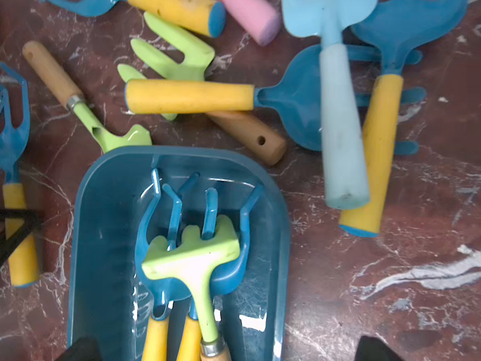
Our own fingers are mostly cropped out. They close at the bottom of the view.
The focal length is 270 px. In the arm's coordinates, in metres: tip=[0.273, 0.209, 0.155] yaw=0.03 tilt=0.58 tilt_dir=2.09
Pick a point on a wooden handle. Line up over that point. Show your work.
Wooden handle: at (58, 80)
Spot straight below the gripper: (276, 268)
Gap right in the image ≈ -0.216 m
Gap up in the image ≈ 0.164 m
Image right, in the arm's axes = (cos(yaw), sin(yaw)) = (cos(0.03), sin(0.03)) = (1.000, 0.030)
Image up, in the arm's axes = (-sin(yaw), cos(yaw)) = (-0.030, 1.000)
Move = gap right × image right + gap up × image up = -0.216 × (1.000, 0.030) + 0.164 × (-0.030, 1.000) = (-0.221, 0.158) m
Goal = tip + move = (0.273, 0.209) + (-0.221, 0.158) = (0.052, 0.367) m
Distance to move = √((-0.221)² + 0.158²) = 0.272 m
Already lined up (within 0.02 m)? 0.272 ≥ 0.02, so no
